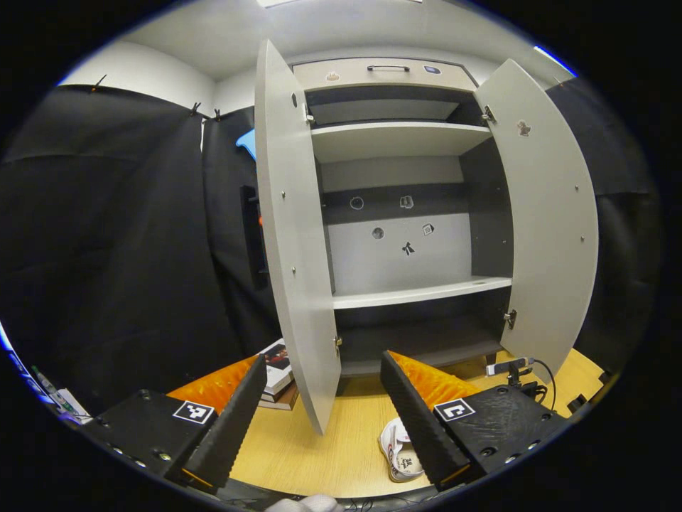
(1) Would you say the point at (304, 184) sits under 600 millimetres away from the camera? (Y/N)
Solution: Y.
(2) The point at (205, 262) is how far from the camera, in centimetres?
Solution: 89.5 centimetres.
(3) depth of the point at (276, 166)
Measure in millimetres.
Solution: 238 millimetres.
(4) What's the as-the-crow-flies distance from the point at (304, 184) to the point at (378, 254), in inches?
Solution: 16.7 inches.
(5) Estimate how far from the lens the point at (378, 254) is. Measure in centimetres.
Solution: 71.6 centimetres.
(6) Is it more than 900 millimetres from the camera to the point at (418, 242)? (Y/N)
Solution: N.
